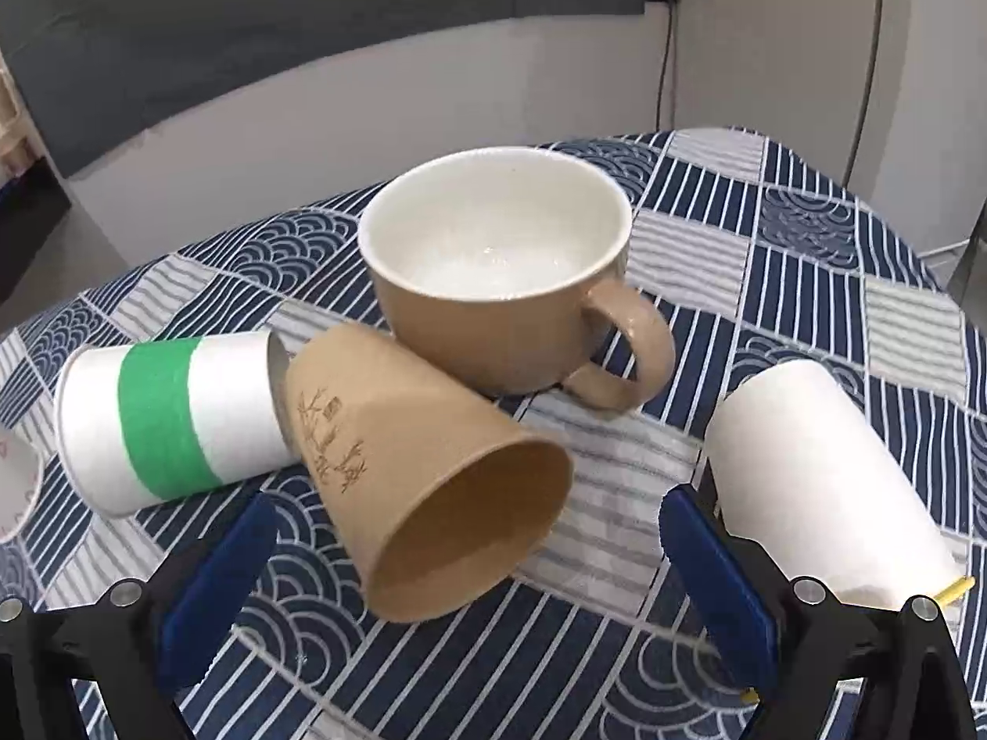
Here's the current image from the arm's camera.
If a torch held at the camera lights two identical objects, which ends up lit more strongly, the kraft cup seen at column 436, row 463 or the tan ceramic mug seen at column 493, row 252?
the kraft cup
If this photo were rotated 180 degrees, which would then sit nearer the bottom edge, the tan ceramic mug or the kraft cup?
the tan ceramic mug
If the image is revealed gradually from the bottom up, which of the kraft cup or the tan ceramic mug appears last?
the tan ceramic mug
